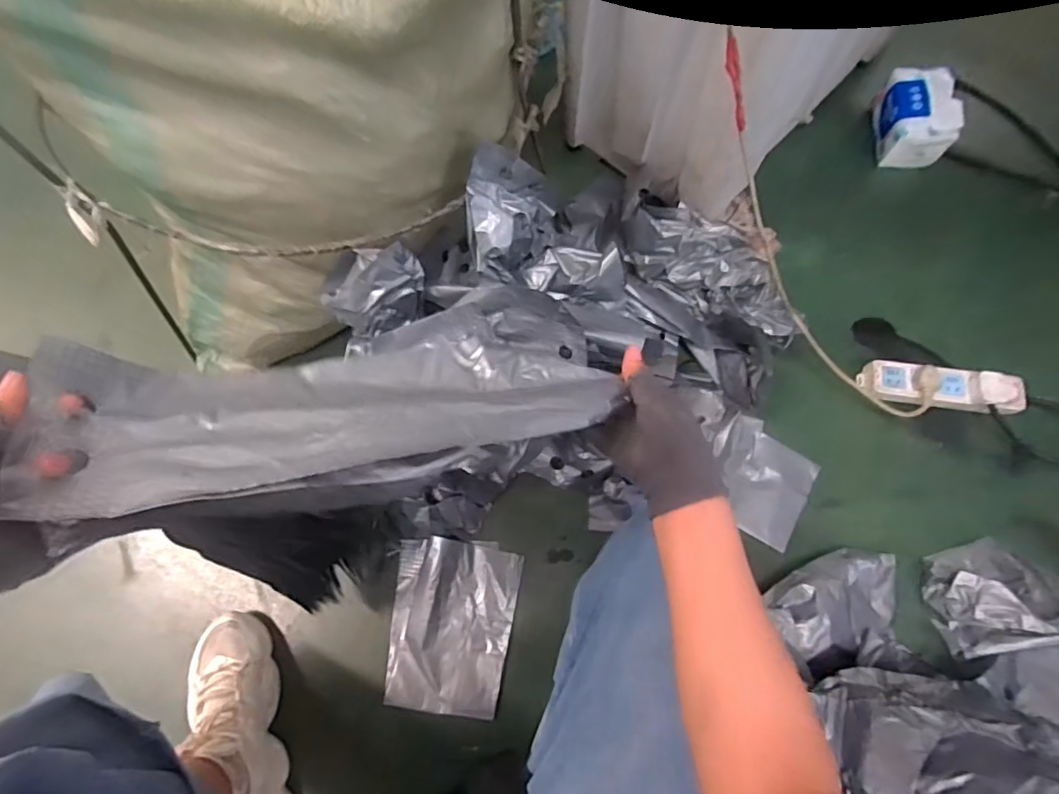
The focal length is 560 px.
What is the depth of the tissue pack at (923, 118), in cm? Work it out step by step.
Edge pixels: (918, 68), (918, 168)
Real size: about 17.1 cm
Apparent size = 168 - 68 = 100 px
Depth = focal length * real size / apparent size = 560 * 17.1 / 100 = 95.8 cm
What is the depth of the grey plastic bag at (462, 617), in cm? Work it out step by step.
Edge pixels: (463, 541), (441, 715)
Real size: about 23.7 cm
Apparent size = sqrt((463 - 441)^2 + (715 - 541)^2) = 175 px
Depth = focal length * real size / apparent size = 560 * 23.7 / 175 = 75.8 cm
